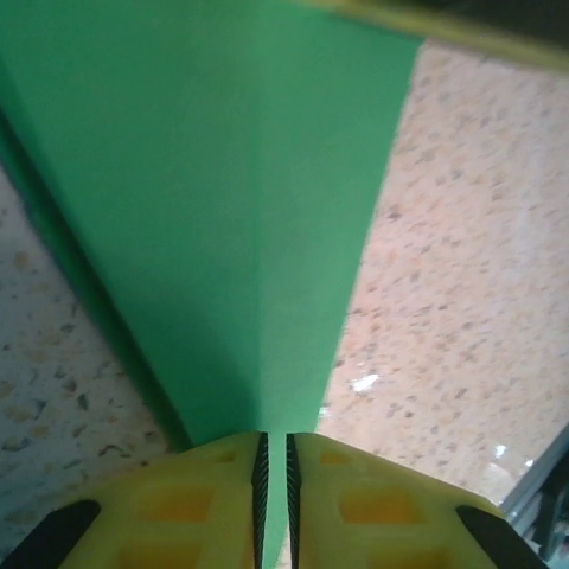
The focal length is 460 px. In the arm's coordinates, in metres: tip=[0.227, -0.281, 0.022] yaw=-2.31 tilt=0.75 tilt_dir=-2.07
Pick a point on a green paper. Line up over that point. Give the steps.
Green paper: pixel (213, 202)
Going straight down, the gripper lands at: (243, 428)
Error right in the picture ≈ -0.005 m
Error up in the picture ≈ 0.050 m
Picture right, in the arm's axes = (cos(yaw), sin(yaw)) = (cos(-2.31), sin(-2.31)) = (-0.674, -0.739)
Picture up, in the arm's axes = (-sin(yaw), cos(yaw)) = (0.739, -0.674)
Move = error right * picture right + error up * picture up = -0.005 * (-0.674, -0.739) + 0.050 * (0.739, -0.674) = (0.040, -0.030) m
Target = tip + move = (0.227, -0.281) + (0.040, -0.030) = (0.267, -0.311) m
Distance to move = sqrt(0.040^2 + (-0.030)^2) = 0.050 m
Lined up already (within 0.02 m)? 0.050 >= 0.02, so no
